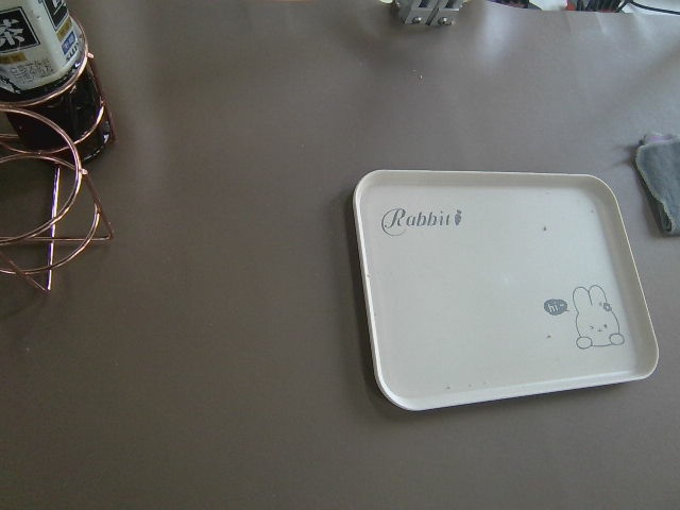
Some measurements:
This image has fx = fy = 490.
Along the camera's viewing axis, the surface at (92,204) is 0.399 meters out.
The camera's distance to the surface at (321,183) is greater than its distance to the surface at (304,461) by 0.075 meters.
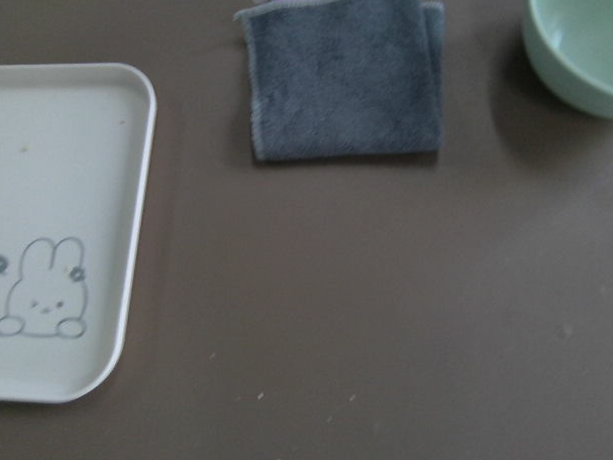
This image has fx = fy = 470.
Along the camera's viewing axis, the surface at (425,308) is 0.283 meters out.
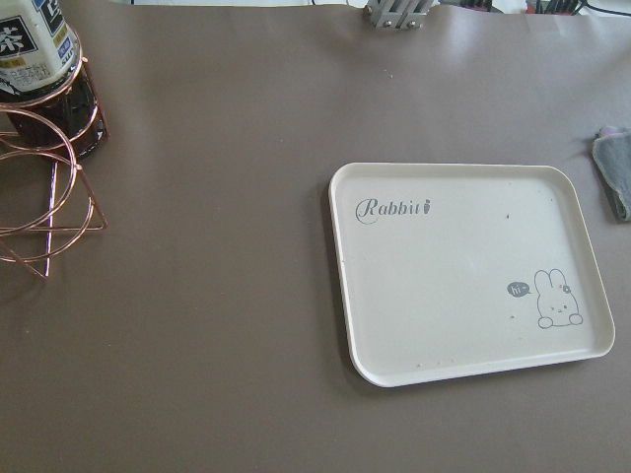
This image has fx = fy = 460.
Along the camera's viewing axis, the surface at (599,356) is 0.480 meters out.
